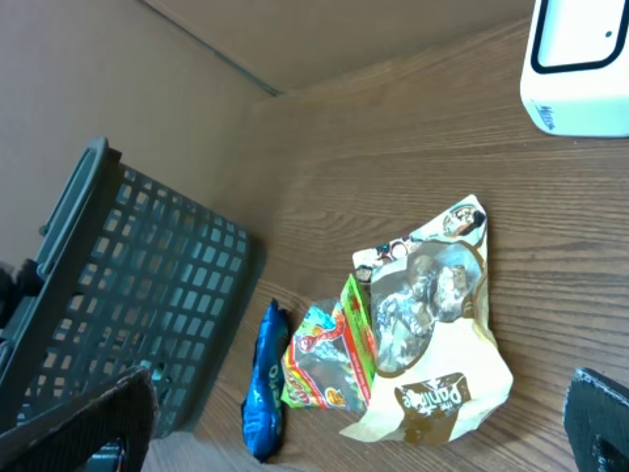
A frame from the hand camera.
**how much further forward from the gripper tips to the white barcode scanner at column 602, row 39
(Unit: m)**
0.270

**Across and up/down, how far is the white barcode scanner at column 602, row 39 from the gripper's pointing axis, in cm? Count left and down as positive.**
(-17.7, -7.2)

